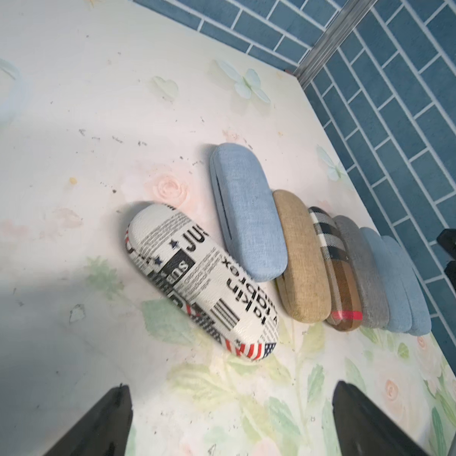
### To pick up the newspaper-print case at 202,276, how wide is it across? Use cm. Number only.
6

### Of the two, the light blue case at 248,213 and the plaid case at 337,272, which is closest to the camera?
light blue case

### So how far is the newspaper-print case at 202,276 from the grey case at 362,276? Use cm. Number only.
25

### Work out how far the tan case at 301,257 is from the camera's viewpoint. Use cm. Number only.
28

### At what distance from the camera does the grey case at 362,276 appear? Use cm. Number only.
34

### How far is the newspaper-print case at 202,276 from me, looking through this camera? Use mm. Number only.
202

